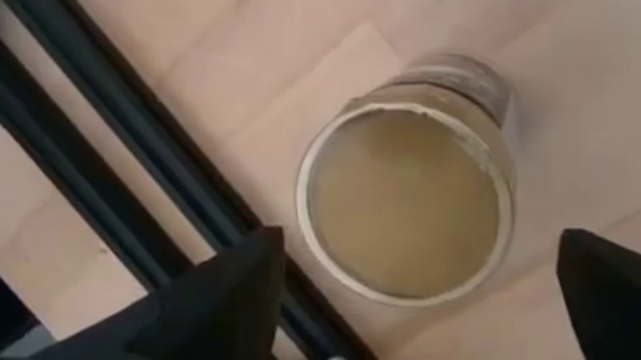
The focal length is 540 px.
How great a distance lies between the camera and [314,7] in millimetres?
242

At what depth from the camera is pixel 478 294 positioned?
261mm

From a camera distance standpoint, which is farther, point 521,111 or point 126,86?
point 126,86

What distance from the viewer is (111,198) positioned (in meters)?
0.30

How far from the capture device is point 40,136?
0.974 feet

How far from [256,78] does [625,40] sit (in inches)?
6.47

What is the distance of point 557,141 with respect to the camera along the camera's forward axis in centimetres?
22.4

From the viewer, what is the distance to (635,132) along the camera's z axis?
21.2 cm

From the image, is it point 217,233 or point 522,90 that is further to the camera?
point 217,233

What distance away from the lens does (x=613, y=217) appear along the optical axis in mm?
226

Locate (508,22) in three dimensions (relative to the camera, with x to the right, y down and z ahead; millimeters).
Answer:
(78, -66, 215)

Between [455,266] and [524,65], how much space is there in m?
0.12

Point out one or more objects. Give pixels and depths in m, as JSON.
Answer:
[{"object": "tan lid", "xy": [407, 195], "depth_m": 0.141}]

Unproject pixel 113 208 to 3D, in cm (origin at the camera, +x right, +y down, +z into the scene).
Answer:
(-11.0, 1.5, 29.8)

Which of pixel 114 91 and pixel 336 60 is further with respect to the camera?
pixel 114 91

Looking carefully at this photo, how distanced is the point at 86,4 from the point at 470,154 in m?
0.23

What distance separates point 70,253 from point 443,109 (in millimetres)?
277

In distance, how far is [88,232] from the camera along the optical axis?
0.32m
